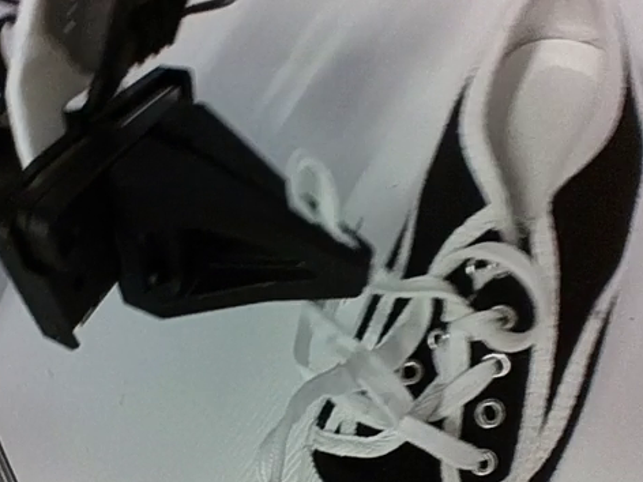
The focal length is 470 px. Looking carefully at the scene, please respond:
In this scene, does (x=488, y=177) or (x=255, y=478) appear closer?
(x=488, y=177)

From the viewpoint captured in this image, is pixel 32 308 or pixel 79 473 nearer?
pixel 32 308

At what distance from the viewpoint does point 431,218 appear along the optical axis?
0.484ft

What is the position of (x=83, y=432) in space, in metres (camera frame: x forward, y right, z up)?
(0.275, -0.163, -0.131)

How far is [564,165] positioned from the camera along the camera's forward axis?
0.12 meters

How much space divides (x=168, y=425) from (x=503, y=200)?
21.3 cm

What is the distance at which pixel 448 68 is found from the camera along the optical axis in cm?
22.5

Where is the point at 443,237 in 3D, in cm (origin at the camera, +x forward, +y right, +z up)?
(14.1, 3.7, 0.1)

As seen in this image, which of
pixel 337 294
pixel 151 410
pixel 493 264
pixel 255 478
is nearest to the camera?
pixel 493 264

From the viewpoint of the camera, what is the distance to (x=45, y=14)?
8.9 cm

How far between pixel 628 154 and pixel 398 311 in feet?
0.30

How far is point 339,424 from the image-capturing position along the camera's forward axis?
6.05 inches

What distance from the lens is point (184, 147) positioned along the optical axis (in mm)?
138

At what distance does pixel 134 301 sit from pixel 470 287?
0.362 feet

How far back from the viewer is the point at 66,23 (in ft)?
0.30

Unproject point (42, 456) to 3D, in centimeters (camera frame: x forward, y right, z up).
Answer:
(29.1, -21.5, -16.7)

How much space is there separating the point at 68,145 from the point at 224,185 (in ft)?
0.17

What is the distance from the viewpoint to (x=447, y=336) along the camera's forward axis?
0.13 meters

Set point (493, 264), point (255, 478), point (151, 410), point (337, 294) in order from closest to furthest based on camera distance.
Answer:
point (493, 264)
point (337, 294)
point (255, 478)
point (151, 410)

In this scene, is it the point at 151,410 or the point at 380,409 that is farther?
the point at 151,410

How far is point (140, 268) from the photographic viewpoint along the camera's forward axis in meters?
0.14

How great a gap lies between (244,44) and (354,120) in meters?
0.12

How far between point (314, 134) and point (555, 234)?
161 mm
